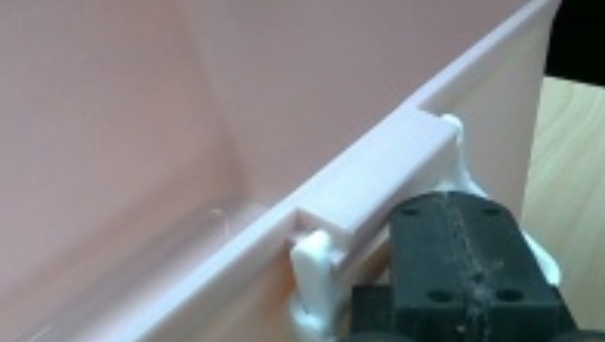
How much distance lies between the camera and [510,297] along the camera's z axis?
7.3 centimetres

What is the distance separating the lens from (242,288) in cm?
7.9

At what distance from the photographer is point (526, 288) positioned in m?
0.073

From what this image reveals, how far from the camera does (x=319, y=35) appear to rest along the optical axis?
0.234 m

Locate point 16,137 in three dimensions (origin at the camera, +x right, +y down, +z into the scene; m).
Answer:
(-0.093, -0.011, 0.234)

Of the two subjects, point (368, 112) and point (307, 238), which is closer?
point (307, 238)

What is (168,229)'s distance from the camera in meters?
0.292

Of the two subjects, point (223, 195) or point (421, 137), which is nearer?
point (421, 137)

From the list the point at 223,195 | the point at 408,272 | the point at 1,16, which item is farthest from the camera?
the point at 223,195

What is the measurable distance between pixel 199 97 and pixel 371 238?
20.8cm

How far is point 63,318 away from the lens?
0.854 ft

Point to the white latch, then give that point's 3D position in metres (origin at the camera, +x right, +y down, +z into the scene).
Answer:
(331, 272), at (0.004, 0.012, 0.079)

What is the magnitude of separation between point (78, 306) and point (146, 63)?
96 mm

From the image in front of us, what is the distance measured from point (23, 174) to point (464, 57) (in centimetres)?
17.3

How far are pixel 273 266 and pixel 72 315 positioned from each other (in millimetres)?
203

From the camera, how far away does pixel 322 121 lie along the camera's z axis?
0.254 metres

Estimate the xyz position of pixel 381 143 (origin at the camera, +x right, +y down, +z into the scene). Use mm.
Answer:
(11, -4, 91)

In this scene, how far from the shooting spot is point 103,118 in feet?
0.843
